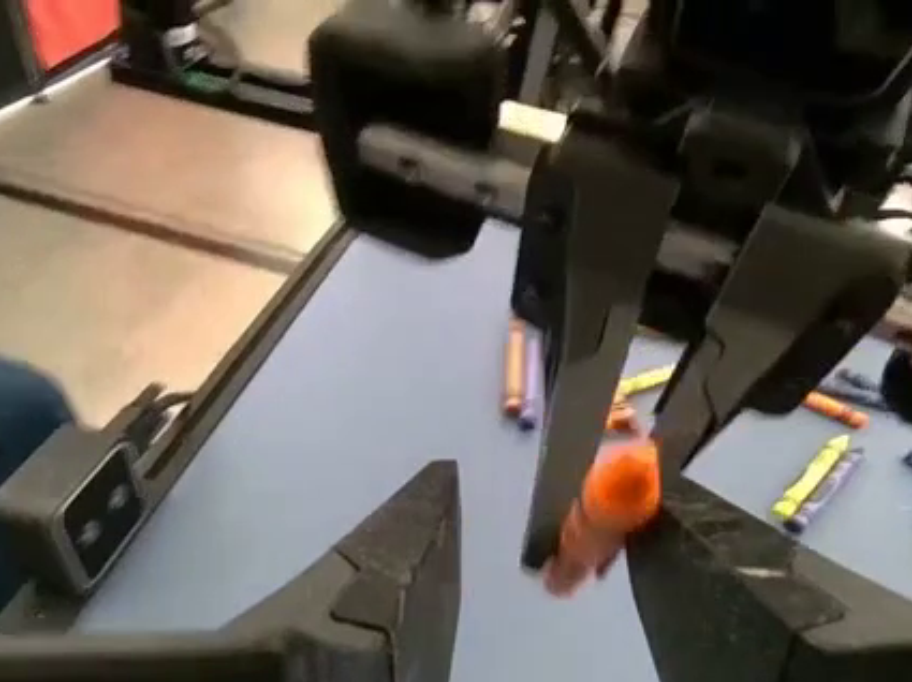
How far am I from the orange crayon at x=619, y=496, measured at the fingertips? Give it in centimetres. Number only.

1.8

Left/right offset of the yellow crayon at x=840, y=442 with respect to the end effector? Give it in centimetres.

right: 20.4

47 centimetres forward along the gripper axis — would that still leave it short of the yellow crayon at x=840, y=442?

No

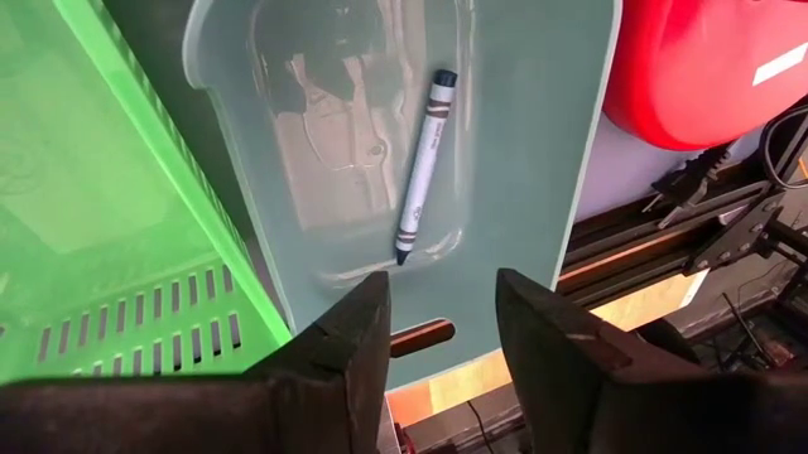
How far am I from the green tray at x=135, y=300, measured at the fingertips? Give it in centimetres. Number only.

12.8

